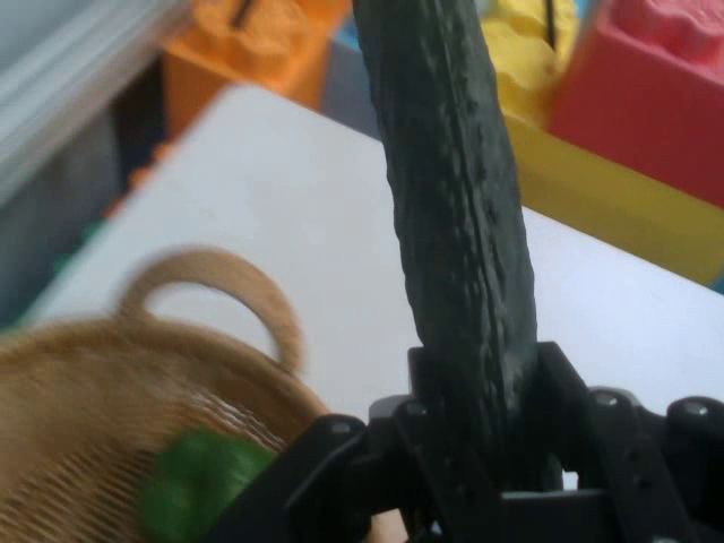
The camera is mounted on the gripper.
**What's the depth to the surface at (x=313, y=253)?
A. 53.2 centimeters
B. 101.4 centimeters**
A. 53.2 centimeters

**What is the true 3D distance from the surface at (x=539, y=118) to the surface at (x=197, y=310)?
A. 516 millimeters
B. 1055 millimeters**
A. 516 millimeters

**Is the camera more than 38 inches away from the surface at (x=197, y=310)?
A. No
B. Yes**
A. No

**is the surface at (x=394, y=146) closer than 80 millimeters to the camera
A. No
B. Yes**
A. No

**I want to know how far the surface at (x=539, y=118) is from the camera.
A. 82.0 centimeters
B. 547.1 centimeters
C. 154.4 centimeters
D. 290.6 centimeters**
A. 82.0 centimeters

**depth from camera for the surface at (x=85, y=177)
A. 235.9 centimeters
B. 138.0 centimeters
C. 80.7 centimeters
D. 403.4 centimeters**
C. 80.7 centimeters

